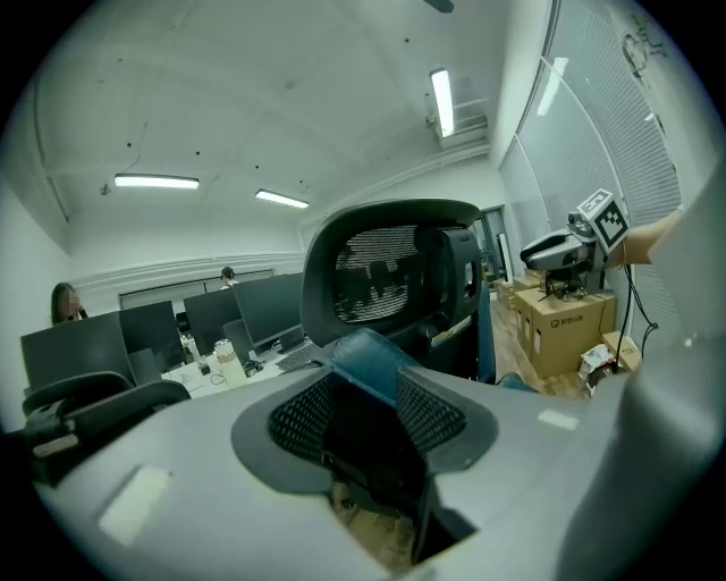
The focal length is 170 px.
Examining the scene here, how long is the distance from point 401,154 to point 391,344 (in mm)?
3953

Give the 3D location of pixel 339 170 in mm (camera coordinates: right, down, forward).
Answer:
(-524, -2451, 3150)

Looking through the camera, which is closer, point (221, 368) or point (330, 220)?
point (330, 220)

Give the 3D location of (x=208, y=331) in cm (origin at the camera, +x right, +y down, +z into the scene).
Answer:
(-95.0, 26.8, 80.7)

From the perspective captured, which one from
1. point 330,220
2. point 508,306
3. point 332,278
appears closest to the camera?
point 330,220

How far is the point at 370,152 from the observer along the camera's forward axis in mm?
2751

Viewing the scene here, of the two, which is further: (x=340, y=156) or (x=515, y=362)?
(x=340, y=156)

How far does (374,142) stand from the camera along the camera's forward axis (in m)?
2.497

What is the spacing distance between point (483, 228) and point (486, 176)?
3.363ft

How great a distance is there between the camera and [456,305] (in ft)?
0.618

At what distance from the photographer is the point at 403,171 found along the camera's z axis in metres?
2.849

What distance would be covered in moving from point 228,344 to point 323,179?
3791 mm

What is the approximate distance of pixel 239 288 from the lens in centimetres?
71.0

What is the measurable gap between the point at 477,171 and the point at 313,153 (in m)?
3.000

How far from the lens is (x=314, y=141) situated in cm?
218.9

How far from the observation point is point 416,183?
10.051 feet

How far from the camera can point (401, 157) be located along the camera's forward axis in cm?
293.4
